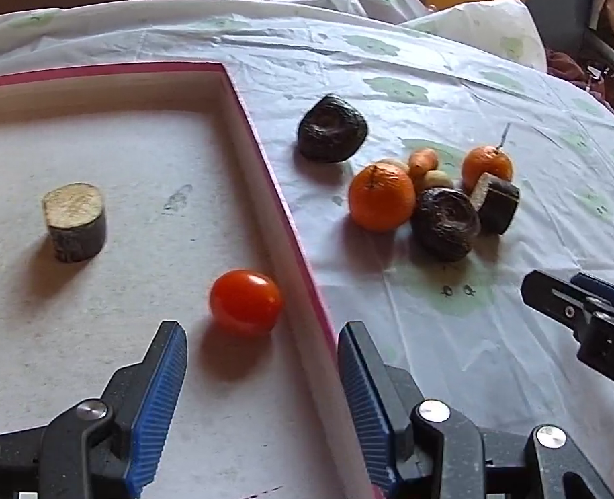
1. How far does the camera sit from pixel (471,489) in cm?
Approx. 5.8 centimeters.
2. How far does the camera sit from pixel (596,300) in cm?
Approx. 14.8 centimeters.
3. How far does the camera sit from pixel (229,168) in cm?
Approx. 24.4 centimeters.
4. How far does the camera sit from pixel (199,93) in cm?
Approx. 27.9 centimeters.
5. How far does the camera sit from pixel (19,137) in cm?
Approx. 22.0 centimeters.
6. How far does the camera sit from pixel (531,140) in cm?
Approx. 37.4 centimeters.
